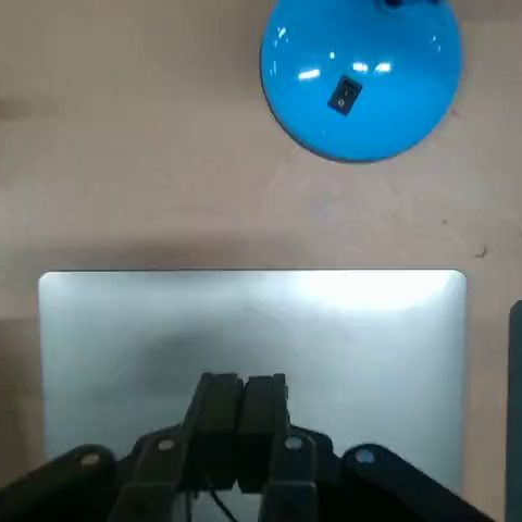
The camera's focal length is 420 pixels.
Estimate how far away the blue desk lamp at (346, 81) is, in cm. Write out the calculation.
Real size ≈ 13.5 cm
Edges: (262, 81), (458, 81)
Size in the image = 458 - 262 = 196 px
Distance = focal length * real size / size in the image = 420 * 13.5 / 196 = 28.9 cm
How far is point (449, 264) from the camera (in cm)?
30.8
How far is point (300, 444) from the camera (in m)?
0.101
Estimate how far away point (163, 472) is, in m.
0.089
